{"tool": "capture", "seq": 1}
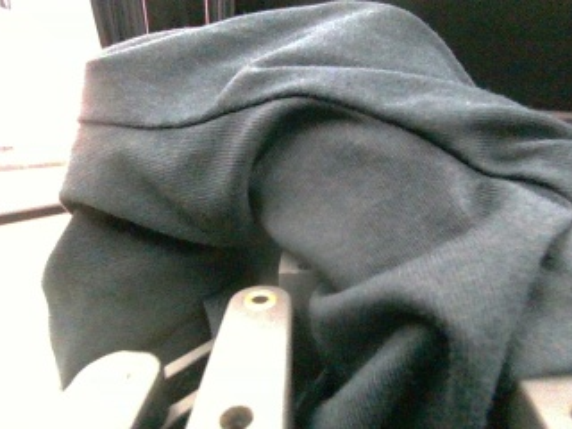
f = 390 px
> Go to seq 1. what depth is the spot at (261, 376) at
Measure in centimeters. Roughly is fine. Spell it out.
Six centimetres.
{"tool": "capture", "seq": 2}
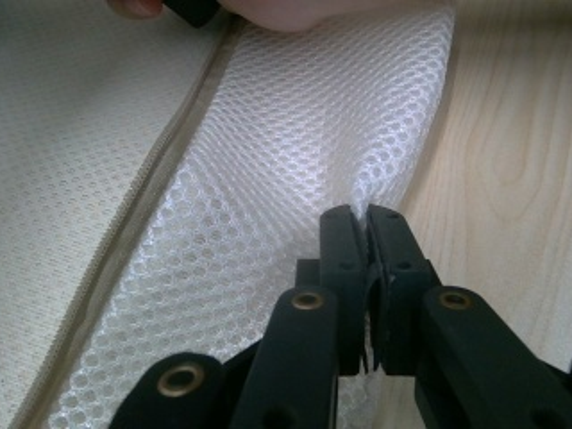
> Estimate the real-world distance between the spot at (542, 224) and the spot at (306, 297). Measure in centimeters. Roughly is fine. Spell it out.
Ten centimetres.
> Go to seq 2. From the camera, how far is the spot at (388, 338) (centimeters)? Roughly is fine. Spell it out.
Eight centimetres.
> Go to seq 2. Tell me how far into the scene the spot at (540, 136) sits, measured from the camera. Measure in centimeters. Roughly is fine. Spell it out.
Thirteen centimetres.
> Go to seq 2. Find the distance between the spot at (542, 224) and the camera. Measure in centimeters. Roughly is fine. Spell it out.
Twelve centimetres.
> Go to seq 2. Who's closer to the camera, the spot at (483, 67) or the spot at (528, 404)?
The spot at (528, 404).
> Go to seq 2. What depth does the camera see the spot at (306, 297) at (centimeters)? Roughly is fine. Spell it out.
Seven centimetres.
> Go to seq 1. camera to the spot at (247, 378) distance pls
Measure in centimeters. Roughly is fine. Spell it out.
Six centimetres.
